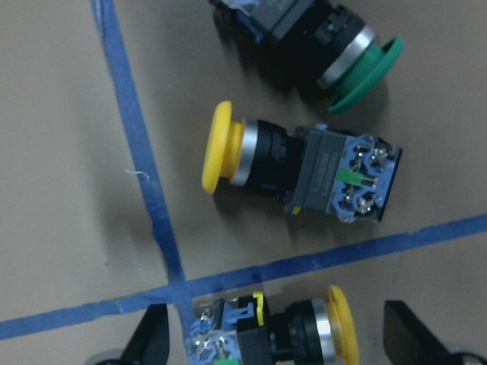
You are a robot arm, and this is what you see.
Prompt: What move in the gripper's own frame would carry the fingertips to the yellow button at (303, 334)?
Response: right 1.4 cm; down 0.9 cm; back 0.4 cm

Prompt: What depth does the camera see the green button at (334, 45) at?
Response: 13.2 cm

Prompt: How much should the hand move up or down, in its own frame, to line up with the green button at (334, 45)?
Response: up 11.2 cm

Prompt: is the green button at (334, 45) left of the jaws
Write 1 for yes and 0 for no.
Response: 0

